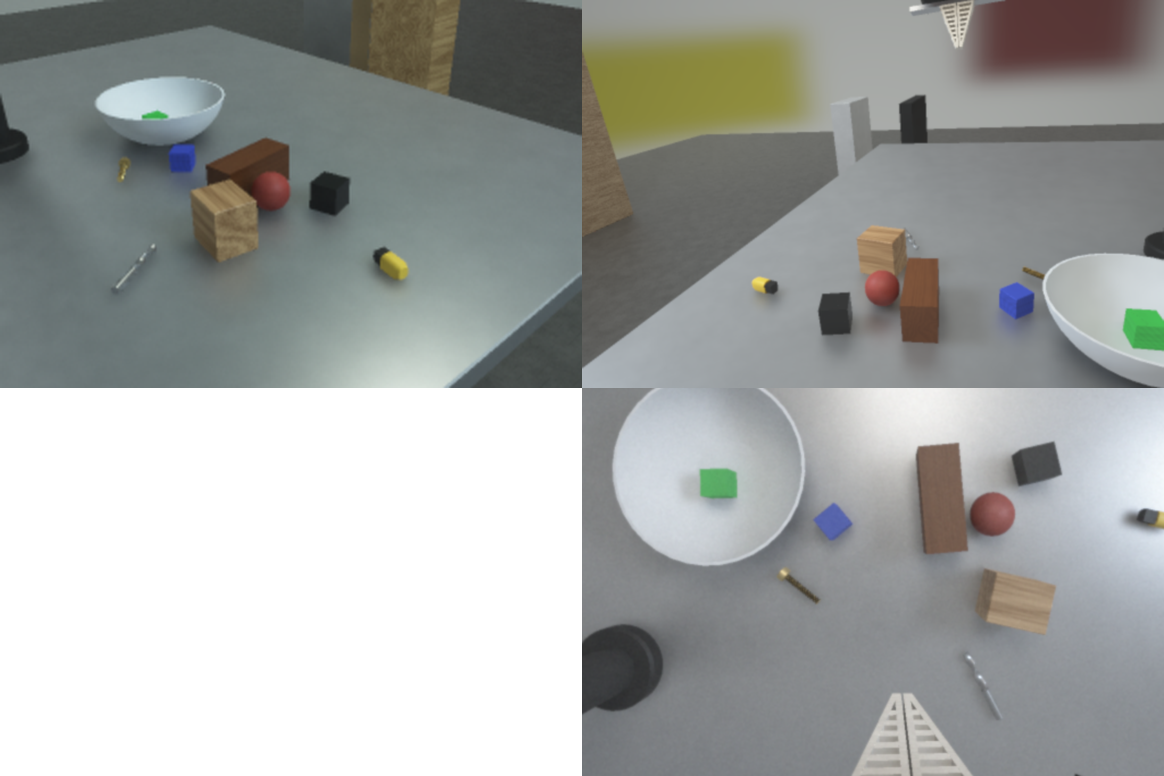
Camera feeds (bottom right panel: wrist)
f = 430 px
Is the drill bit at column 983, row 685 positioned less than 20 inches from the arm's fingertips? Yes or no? yes
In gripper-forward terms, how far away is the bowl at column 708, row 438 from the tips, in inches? about 13.7 inches
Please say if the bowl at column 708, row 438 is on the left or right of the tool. left
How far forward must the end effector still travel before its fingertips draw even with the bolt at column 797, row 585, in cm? about 29.4 centimetres
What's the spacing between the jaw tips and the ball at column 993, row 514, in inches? about 11.5 inches
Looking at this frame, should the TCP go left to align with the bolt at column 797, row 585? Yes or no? yes
